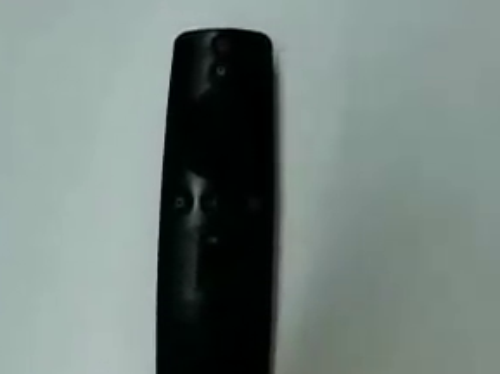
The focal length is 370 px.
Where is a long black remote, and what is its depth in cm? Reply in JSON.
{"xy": [217, 260], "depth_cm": 11.0}
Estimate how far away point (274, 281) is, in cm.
12.4
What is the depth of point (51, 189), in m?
0.13
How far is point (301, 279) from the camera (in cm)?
12.4
